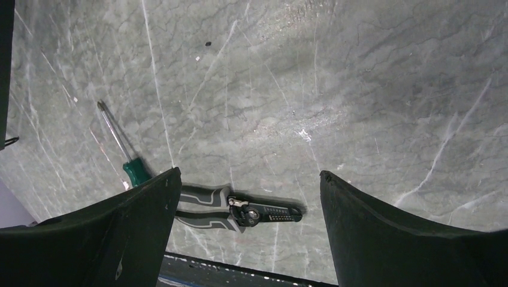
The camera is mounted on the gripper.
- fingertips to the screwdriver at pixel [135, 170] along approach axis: 8.7 centimeters
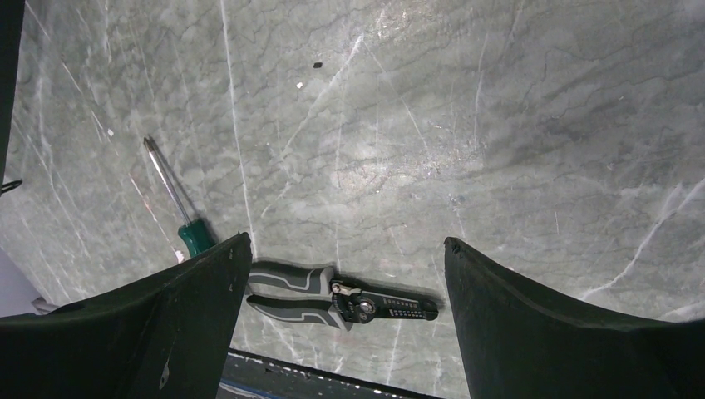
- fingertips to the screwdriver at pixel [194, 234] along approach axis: 8.3 centimeters
